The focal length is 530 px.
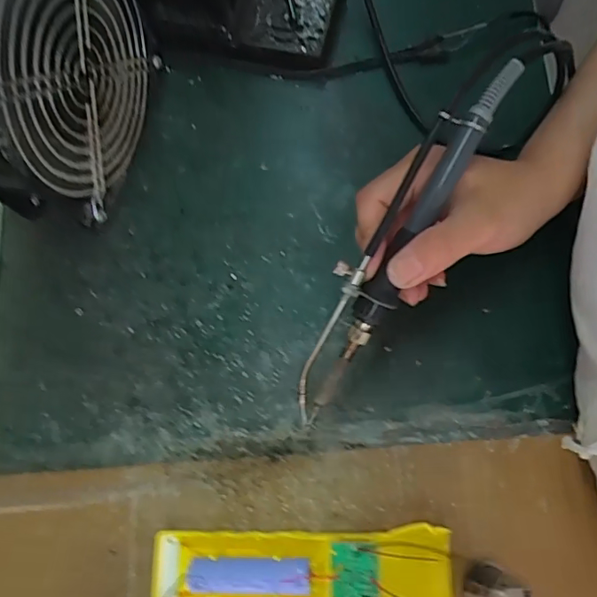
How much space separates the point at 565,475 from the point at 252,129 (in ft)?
0.98

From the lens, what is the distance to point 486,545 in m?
0.29

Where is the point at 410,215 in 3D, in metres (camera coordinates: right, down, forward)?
(0.058, -0.042, 0.274)

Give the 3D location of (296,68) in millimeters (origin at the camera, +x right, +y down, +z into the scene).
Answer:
(0, -158, 379)

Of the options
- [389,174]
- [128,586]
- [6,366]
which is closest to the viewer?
[389,174]

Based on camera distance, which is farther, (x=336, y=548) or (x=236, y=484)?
(x=236, y=484)

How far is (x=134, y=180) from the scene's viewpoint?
37.3cm

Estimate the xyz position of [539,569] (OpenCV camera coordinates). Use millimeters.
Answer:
(135, 152, 281)

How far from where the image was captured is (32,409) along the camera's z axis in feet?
1.11

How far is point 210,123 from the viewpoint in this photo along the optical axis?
375 millimetres

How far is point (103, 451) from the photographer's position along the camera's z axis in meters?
0.33

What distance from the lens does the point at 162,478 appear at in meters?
0.32

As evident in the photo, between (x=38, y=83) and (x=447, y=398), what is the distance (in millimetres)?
278

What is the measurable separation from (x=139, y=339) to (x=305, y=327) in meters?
0.11

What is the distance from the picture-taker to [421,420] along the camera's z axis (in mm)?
318

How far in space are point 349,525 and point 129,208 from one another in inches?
9.78

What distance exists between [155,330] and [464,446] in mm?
207

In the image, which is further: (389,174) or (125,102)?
(125,102)

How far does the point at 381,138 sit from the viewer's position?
36.8 cm

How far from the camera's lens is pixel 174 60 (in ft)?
1.25

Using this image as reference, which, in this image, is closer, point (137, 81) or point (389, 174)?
point (389, 174)

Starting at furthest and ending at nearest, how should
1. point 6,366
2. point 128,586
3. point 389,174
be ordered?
point 6,366, point 128,586, point 389,174

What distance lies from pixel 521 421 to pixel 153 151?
0.30 metres
